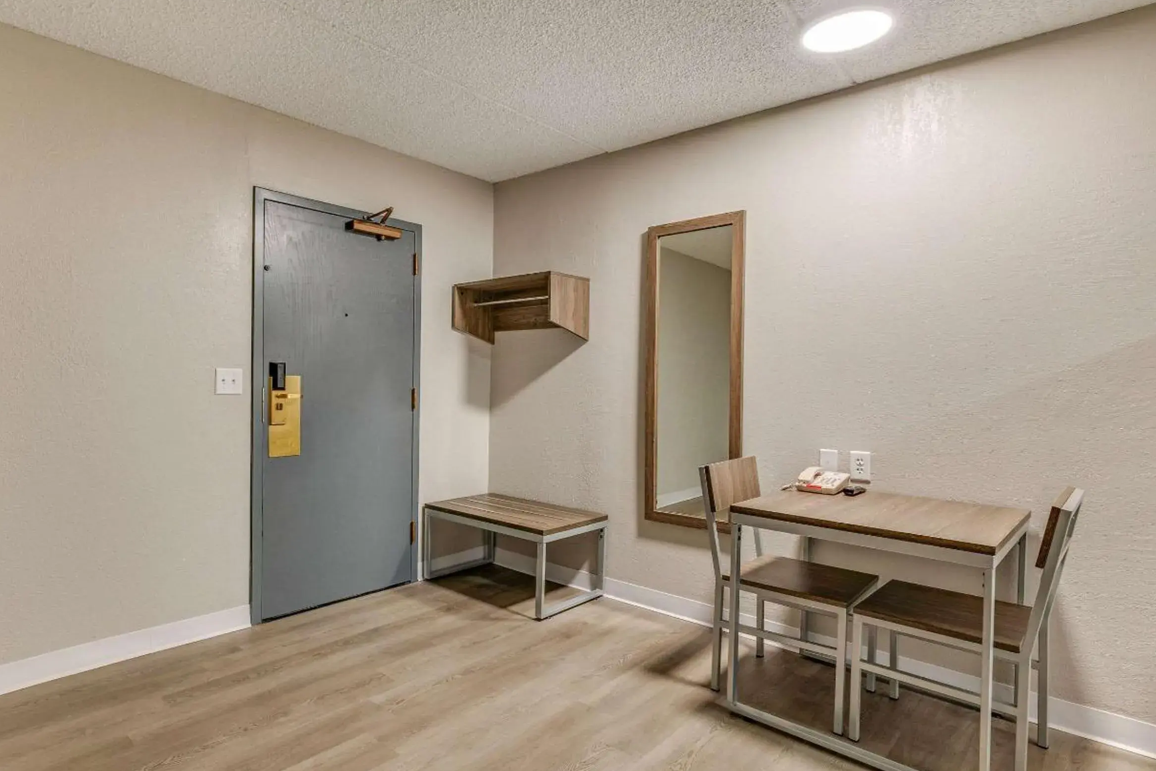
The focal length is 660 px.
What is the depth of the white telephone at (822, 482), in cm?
260.2
